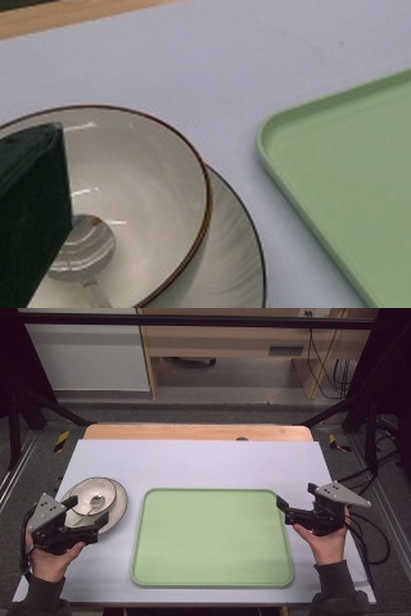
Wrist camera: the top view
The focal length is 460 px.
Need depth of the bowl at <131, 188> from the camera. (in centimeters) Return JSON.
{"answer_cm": 23}
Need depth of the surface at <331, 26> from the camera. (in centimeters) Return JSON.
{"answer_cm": 41}
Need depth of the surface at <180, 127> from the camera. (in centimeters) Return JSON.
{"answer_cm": 32}
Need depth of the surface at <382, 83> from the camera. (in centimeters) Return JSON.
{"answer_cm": 34}
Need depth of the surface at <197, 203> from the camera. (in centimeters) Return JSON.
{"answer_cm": 19}
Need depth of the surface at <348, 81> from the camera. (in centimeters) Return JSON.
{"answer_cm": 35}
